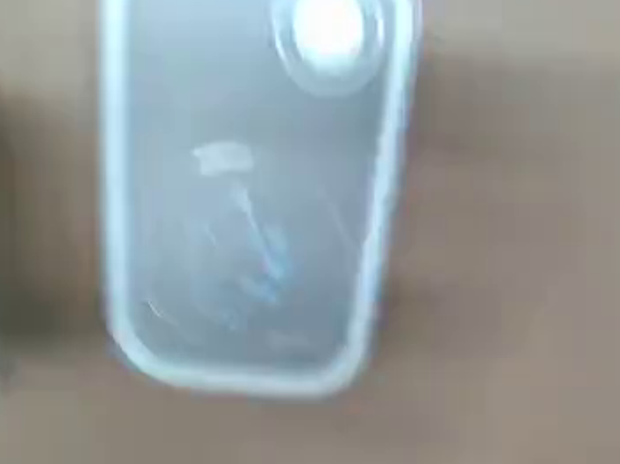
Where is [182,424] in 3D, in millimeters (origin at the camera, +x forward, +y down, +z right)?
(322, 92, -61)

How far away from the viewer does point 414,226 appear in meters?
0.286

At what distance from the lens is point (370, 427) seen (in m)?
0.320

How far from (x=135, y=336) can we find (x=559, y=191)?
193mm

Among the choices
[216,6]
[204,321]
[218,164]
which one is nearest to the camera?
[216,6]

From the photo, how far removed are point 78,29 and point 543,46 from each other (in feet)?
0.565

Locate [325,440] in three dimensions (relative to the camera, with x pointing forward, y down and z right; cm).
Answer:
(32.3, 10.1, 0.8)

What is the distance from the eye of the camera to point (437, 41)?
0.858ft

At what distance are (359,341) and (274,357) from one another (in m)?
0.039

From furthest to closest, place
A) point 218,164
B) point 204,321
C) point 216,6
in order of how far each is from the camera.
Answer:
point 204,321, point 218,164, point 216,6

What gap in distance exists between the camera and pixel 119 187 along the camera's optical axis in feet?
0.928

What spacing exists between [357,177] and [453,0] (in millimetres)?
74

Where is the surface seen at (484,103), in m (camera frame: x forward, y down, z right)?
(0.268, -0.049, 0.068)

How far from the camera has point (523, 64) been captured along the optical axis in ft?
0.863

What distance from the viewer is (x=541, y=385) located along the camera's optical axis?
31.0 centimetres

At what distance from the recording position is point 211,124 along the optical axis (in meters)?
0.273

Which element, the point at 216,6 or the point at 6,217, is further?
the point at 6,217

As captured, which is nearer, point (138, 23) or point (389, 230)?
point (138, 23)

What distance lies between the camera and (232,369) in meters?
0.310

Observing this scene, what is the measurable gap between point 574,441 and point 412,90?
188mm

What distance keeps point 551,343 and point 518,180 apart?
0.079 metres

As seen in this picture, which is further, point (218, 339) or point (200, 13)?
point (218, 339)

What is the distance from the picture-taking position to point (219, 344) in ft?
1.005
